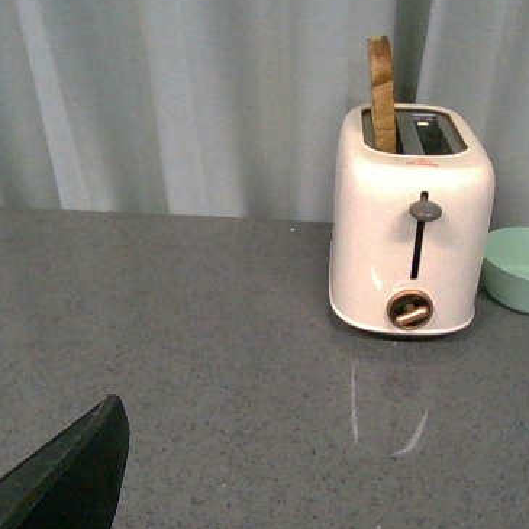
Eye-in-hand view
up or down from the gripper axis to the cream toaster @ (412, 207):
Down.
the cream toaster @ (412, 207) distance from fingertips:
35.6 cm.
